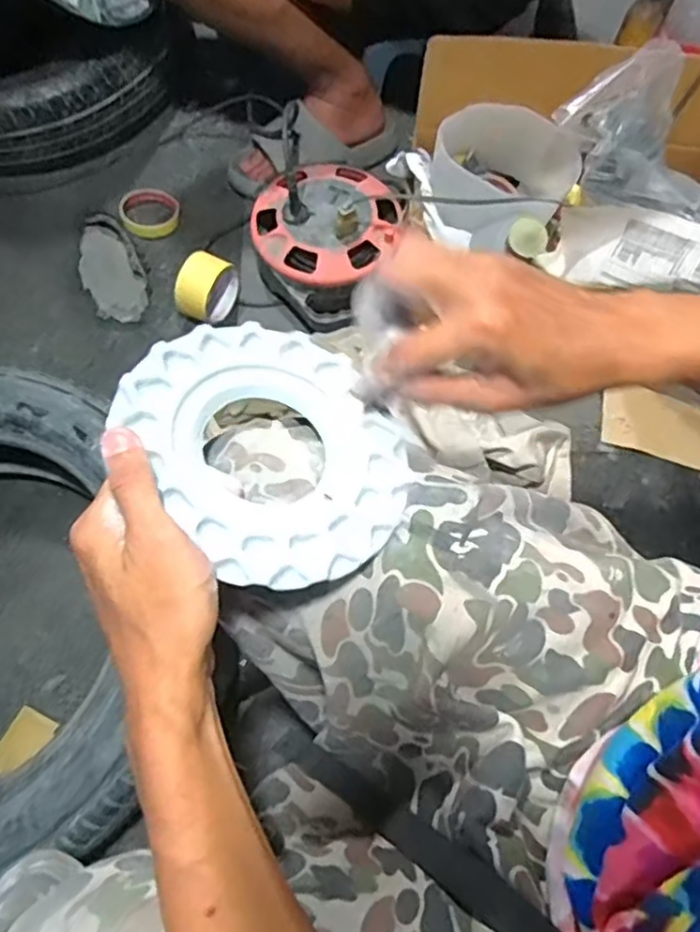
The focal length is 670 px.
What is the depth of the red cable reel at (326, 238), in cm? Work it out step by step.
Edges: (375, 175), (298, 318)
True size: about 22.2 cm
Size in the image = sqrt((375 - 298)^2 + (318 - 175)^2) = 162 px
Distance = focal length * true size / size in the image = 670 * 22.2 / 162 = 91.8 cm
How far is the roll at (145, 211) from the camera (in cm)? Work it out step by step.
Edges: (118, 214), (180, 214)
True size: about 9.1 cm
Size in the image = 180 - 118 = 62 px
Distance = focal length * true size / size in the image = 670 * 9.1 / 62 = 98.3 cm
